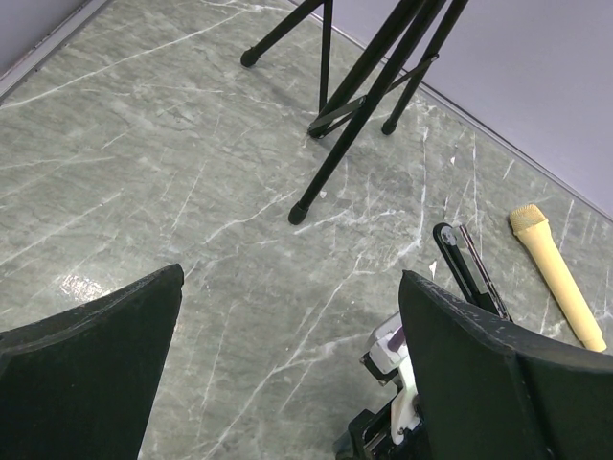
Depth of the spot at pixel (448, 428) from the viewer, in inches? approx. 3.8 in
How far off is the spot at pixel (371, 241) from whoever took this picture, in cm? approx. 46.8 cm
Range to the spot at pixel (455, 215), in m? approx. 0.546 m
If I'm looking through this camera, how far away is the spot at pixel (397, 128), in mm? approx. 561 mm
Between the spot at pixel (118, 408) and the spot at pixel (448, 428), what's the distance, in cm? approx. 8.7 cm
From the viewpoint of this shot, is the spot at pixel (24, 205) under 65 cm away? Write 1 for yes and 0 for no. 1
